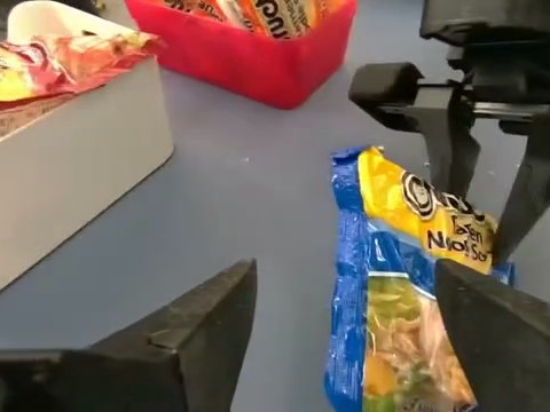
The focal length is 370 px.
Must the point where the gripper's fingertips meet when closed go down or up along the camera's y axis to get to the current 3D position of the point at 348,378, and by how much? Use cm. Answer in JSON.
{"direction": "down", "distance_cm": 4.2}

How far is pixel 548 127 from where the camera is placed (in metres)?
0.153

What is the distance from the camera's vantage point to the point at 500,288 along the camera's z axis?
3.07 inches

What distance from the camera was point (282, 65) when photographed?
0.289 m

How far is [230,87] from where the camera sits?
340 millimetres

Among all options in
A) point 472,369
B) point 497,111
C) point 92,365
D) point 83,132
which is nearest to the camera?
point 92,365

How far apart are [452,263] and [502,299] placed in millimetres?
25

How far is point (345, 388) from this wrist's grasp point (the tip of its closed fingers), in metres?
0.051

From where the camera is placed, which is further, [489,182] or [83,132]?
[489,182]

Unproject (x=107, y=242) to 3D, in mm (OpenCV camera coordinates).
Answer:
(-107, 23, 250)

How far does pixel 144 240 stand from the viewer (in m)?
0.248

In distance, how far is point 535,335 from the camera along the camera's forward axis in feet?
0.191

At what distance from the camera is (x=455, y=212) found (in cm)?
16.1

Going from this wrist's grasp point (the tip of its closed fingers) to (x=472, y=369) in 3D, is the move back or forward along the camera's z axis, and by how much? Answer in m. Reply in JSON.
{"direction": "back", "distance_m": 0.030}

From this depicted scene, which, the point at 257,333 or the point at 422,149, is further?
the point at 422,149

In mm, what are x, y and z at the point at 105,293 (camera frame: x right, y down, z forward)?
(-98, 51, 226)

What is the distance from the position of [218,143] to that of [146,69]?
82 mm

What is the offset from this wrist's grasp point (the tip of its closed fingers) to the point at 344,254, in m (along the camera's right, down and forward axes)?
(0.007, 0.000, 0.042)

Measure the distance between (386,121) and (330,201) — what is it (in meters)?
0.067

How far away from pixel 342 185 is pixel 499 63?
0.105 metres

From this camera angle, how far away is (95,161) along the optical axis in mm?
241

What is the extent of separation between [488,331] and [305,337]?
0.137 metres

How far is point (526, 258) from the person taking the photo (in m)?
0.214

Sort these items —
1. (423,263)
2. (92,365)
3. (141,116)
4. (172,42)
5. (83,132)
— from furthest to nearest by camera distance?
(172,42), (141,116), (83,132), (423,263), (92,365)

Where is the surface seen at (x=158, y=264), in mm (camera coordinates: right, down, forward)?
(-70, 36, 235)

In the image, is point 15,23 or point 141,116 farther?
point 15,23
